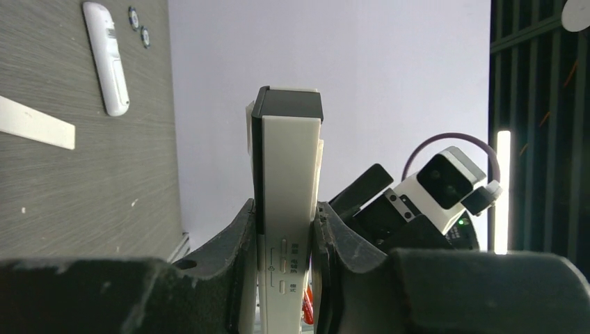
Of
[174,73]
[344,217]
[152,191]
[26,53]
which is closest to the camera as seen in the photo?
[344,217]

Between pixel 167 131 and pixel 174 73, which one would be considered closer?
pixel 167 131

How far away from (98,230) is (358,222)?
1.084 ft

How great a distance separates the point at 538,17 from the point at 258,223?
8.767 ft

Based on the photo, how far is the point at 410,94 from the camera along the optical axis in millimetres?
881

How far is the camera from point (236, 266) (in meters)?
0.067

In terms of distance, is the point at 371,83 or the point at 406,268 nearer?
the point at 406,268

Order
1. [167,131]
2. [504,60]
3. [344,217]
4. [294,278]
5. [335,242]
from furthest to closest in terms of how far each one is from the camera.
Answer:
[504,60] > [167,131] > [344,217] > [294,278] > [335,242]

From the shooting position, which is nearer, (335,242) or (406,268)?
(406,268)

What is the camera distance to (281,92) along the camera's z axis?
0.109 meters

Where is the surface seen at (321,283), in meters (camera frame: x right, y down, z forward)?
(0.008, 0.034, 0.088)

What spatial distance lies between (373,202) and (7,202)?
31.5 cm

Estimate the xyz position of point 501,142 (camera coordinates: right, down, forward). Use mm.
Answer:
(1595, -190, 2296)

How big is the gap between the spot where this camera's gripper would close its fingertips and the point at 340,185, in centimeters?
74.7

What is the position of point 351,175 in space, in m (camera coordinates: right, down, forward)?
(0.164, 0.024, 0.884)

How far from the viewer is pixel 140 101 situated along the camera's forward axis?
1.790 feet

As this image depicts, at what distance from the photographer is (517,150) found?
221.4cm

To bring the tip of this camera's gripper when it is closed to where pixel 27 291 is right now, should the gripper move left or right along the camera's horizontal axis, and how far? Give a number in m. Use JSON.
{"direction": "left", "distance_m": 0.024}

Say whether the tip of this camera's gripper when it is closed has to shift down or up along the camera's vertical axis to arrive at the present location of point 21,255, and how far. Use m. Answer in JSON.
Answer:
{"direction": "down", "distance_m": 0.058}

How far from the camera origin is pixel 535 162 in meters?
2.048

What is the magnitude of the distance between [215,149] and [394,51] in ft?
1.909

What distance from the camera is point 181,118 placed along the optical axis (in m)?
0.799

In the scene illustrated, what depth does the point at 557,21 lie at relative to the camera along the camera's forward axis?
184.9 cm

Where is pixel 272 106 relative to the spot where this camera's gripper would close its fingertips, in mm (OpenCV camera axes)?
(-4, -39, -50)

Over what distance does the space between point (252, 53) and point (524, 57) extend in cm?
217.0

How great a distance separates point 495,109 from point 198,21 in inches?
95.31

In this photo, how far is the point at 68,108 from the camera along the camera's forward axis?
1.090 feet
